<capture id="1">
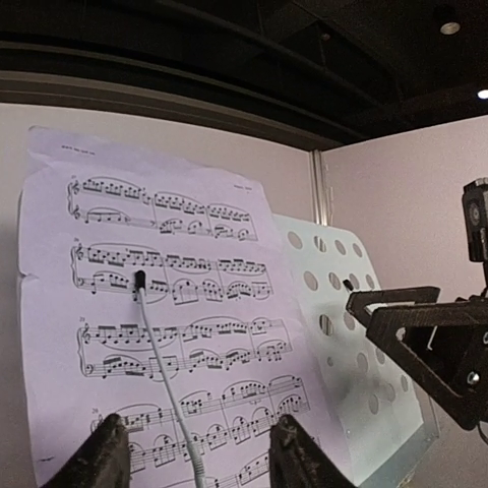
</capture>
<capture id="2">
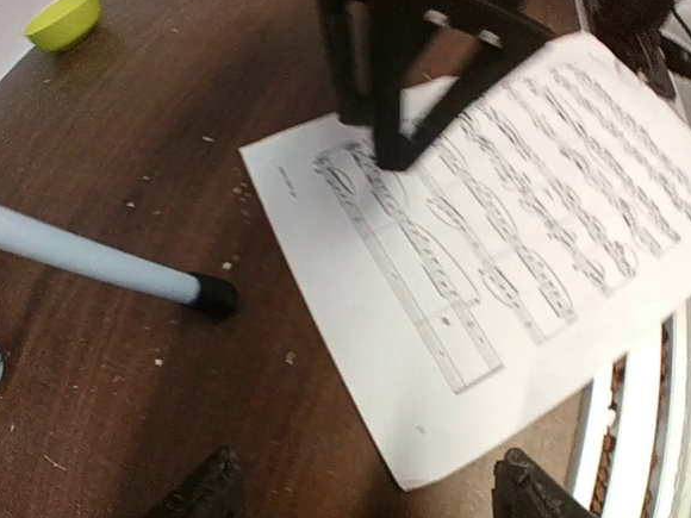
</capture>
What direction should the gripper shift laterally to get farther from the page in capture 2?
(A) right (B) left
(B) left
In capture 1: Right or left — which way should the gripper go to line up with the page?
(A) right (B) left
(B) left
